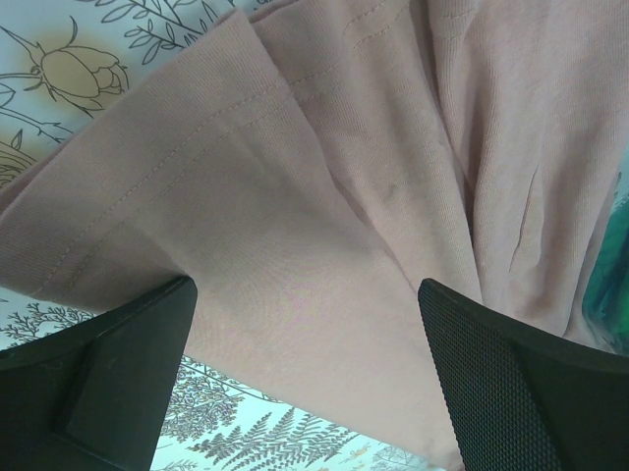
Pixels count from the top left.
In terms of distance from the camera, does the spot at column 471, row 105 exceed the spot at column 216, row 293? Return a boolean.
false
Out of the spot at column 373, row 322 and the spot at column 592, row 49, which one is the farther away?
the spot at column 373, row 322
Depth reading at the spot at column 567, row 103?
approx. 15.7 centimetres
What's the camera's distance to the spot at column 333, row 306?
approx. 19.0 centimetres
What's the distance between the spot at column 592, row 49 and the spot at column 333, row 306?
approx. 14.8 centimetres
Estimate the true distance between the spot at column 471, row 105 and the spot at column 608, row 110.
approx. 7.2 centimetres
